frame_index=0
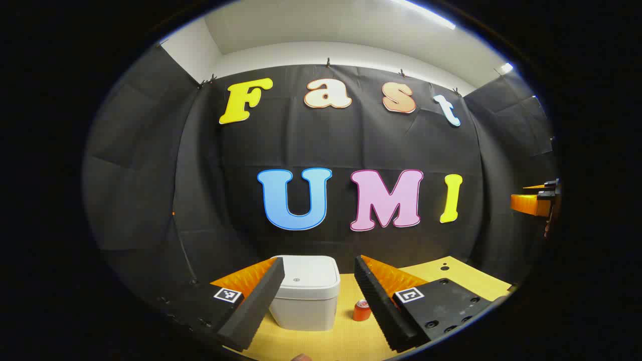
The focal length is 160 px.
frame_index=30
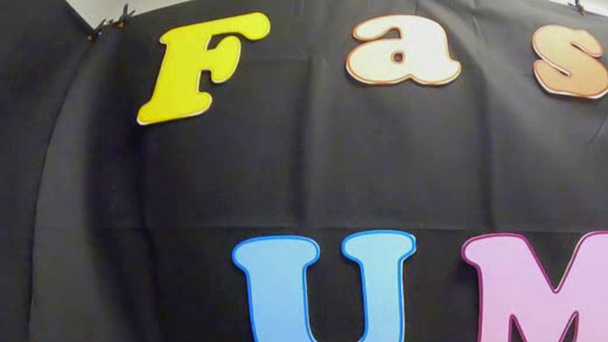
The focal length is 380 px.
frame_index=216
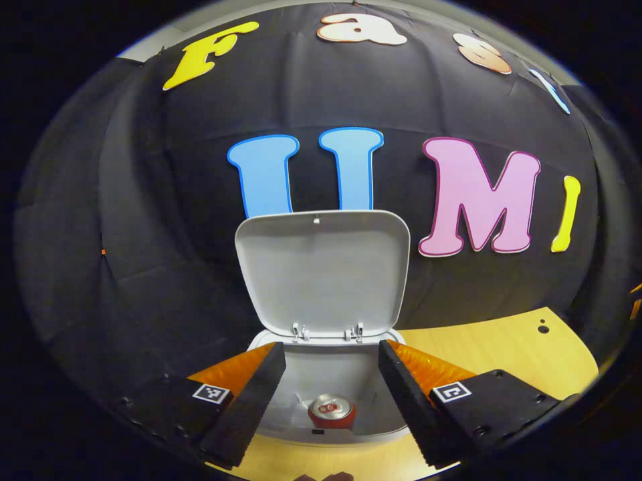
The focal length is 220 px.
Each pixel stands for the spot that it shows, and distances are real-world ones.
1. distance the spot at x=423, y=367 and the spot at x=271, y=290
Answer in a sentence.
That's roughly 20.5 cm.
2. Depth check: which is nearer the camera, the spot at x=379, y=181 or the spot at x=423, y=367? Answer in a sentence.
The spot at x=423, y=367 is closer.
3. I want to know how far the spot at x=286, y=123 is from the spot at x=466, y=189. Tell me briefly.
41.4 cm
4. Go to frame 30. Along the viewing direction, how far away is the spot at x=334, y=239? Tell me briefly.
64.6 cm.
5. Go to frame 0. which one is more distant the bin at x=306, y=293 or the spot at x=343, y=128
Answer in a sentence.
That would be the spot at x=343, y=128.
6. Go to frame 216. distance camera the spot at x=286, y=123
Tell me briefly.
Looks like 37.1 cm.
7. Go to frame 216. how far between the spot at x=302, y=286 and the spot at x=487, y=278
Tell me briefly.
Approximately 54.1 cm.
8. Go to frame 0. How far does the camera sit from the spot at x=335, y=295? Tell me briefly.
Around 28.9 cm.
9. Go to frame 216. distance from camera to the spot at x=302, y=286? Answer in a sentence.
The depth is 25.3 cm.
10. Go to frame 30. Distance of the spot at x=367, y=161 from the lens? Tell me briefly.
About 67.6 cm from the camera.
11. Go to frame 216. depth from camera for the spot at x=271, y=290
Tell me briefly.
About 25.7 cm.
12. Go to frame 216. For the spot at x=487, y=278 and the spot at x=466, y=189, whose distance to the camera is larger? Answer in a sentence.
I'd go with the spot at x=487, y=278.
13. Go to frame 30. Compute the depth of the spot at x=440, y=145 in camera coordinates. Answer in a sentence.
It's about 66.1 cm away.
